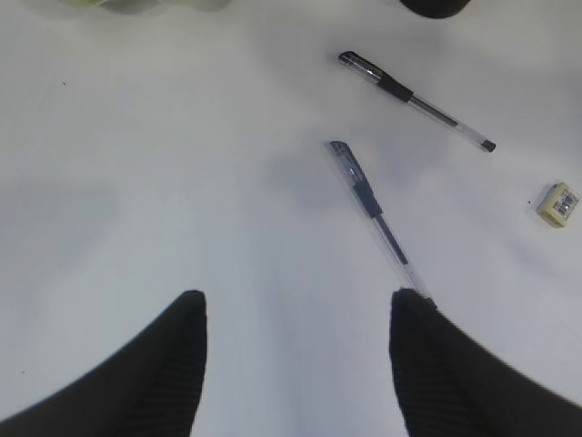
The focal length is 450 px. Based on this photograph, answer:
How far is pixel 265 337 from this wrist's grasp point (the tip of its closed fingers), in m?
0.21

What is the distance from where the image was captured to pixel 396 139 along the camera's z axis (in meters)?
0.37

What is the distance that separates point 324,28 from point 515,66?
17.6 centimetres

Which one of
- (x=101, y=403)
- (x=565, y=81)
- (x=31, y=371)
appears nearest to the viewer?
(x=101, y=403)

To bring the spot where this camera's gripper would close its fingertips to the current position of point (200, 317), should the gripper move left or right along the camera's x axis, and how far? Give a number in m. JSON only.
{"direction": "left", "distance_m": 0.025}

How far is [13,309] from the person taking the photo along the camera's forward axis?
0.30 m

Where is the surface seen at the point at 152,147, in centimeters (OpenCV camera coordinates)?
(-10.3, -4.2, 33.3)

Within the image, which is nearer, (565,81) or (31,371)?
(31,371)

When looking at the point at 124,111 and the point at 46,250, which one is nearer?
the point at 46,250

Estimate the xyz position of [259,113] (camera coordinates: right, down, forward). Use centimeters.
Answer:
(-2.5, -7.1, 35.2)

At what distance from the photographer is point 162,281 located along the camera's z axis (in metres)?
0.32

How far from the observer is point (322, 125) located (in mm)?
360

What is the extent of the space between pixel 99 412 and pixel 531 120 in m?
0.42

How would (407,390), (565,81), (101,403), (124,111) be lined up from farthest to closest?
(565,81) > (124,111) > (407,390) > (101,403)

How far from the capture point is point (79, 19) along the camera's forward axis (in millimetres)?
342

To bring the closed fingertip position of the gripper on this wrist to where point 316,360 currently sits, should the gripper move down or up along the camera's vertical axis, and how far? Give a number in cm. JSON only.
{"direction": "down", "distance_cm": 8.1}

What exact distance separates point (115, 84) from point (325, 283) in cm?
21.6

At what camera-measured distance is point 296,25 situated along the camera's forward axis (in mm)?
373

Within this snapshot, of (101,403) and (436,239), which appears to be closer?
(101,403)

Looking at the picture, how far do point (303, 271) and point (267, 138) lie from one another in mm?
106

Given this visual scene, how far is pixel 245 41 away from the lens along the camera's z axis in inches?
14.26

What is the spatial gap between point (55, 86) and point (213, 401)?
0.823 feet

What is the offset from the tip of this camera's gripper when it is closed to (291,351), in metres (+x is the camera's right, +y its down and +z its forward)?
(-0.002, 0.074, 0.201)

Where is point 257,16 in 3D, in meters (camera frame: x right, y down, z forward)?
(-0.028, -0.153, 0.368)

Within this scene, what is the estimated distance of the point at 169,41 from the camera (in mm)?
351

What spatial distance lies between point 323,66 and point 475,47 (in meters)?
0.14

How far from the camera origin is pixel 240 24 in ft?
1.20
